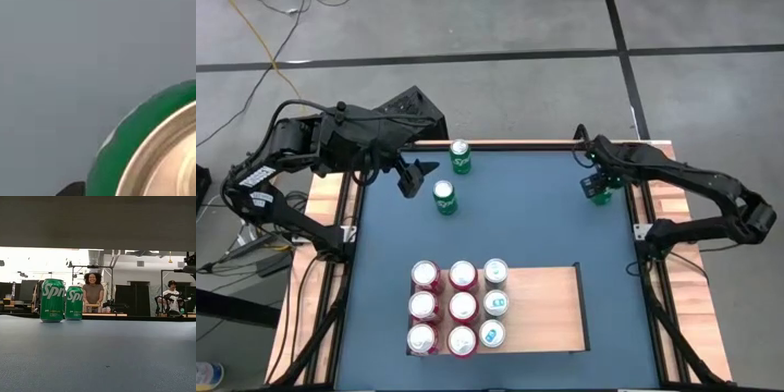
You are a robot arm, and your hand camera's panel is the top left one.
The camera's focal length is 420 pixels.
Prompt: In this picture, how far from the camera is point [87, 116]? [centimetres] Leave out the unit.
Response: 14.5

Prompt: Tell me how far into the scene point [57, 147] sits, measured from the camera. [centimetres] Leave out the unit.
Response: 14.5

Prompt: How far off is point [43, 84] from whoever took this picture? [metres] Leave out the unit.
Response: 0.146

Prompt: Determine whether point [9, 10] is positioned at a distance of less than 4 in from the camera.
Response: No.

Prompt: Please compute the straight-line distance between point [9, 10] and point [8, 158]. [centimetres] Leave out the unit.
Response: 4.9

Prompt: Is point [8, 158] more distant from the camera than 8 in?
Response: No.

